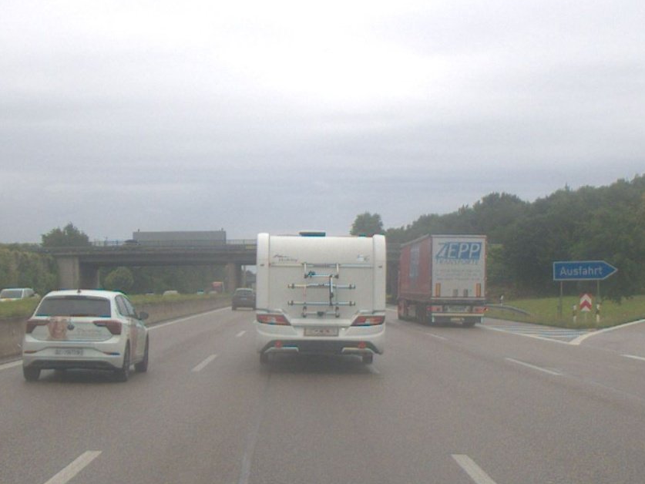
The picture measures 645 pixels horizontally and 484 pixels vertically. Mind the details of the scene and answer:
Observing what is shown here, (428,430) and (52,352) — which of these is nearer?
(428,430)

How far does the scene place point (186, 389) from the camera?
62.8 ft

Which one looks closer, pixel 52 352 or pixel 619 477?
pixel 619 477

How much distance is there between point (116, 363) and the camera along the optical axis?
1910 cm

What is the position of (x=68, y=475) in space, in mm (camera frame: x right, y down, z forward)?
(-2093, 1840, 10222)

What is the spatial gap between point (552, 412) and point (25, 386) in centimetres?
825

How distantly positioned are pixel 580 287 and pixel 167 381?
38.8 metres

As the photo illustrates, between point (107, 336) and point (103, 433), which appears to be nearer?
point (103, 433)

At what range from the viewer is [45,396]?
58.4 ft

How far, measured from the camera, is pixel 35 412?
15.3 m

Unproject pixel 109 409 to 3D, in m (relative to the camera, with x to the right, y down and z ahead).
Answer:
(-2.74, 2.05, 15.94)

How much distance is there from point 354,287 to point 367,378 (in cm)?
157

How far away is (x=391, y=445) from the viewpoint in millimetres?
12505

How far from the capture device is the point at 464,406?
661 inches

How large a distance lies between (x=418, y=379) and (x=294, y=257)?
3.04 meters

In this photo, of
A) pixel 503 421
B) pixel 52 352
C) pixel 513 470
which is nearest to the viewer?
pixel 513 470

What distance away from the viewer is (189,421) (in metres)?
14.3

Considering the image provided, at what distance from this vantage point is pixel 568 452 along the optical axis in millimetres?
12057

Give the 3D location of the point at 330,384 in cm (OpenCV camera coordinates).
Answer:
(14, 226, 2065)

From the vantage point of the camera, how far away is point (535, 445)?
1266 centimetres

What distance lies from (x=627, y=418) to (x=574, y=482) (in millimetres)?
5488

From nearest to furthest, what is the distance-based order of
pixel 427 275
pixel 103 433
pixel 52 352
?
pixel 103 433 → pixel 52 352 → pixel 427 275

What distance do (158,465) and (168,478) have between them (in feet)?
2.23
